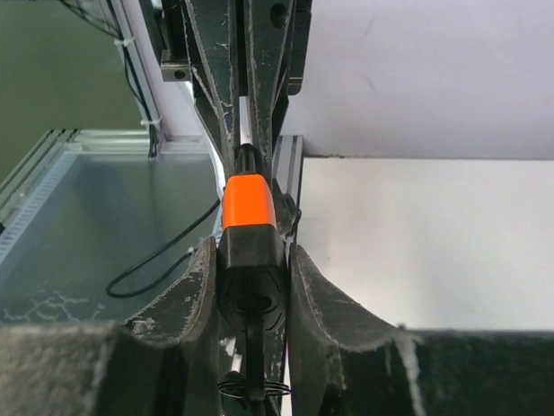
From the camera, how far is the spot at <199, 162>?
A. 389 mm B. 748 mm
B. 748 mm
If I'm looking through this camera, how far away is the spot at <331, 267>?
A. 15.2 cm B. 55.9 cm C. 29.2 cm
B. 55.9 cm
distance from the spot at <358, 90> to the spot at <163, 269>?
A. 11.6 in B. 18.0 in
B. 18.0 in
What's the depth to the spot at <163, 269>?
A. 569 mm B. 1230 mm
A. 569 mm
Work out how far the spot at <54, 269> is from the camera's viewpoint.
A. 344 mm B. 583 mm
B. 583 mm
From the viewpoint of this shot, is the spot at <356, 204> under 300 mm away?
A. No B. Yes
A. No
